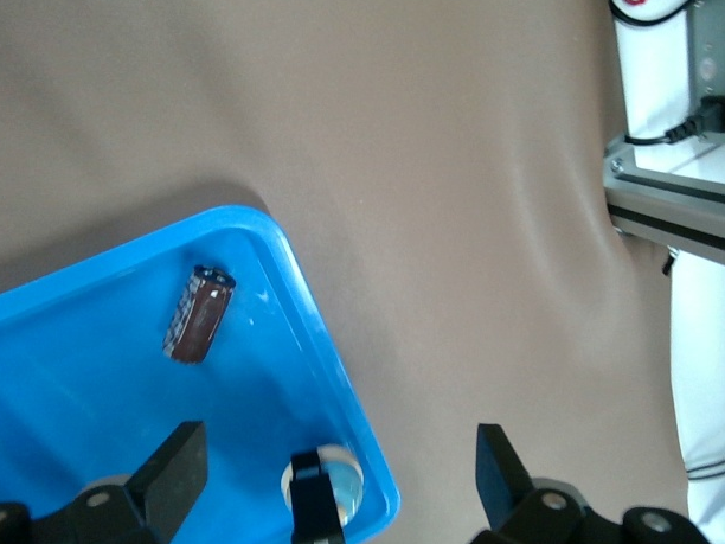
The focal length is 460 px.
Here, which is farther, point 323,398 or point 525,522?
point 323,398

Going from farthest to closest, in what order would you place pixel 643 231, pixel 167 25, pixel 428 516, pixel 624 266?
pixel 428 516 → pixel 624 266 → pixel 643 231 → pixel 167 25

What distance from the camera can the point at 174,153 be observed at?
11.25 inches

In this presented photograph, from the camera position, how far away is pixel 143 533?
0.089 meters

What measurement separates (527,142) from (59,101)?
0.314m

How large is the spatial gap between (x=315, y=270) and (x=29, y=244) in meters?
0.179

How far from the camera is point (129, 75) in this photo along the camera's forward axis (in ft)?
0.869

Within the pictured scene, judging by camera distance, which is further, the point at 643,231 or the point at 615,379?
the point at 615,379

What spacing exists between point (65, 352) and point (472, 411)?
0.341 meters

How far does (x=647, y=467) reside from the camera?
56.7 centimetres

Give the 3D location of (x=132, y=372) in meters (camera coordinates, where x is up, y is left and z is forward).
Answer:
(-0.071, 0.162, 0.322)

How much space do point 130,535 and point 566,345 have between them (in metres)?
0.433

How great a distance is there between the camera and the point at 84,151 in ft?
0.890

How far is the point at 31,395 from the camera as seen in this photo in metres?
0.306

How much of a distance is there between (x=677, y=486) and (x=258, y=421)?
58.1 centimetres

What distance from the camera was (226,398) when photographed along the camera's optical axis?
35.3 centimetres

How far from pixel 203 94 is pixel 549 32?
0.246 meters

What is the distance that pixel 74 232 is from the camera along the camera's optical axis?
28.4 centimetres

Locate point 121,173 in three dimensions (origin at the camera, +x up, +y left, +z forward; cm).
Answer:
(6.0, 14.7, 28.1)

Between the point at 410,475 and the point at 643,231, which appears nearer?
the point at 643,231

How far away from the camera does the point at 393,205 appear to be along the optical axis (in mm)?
341

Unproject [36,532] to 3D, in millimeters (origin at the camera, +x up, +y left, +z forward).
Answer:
(-59, 73, 103)

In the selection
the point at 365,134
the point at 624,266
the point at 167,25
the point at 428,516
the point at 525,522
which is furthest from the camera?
the point at 428,516
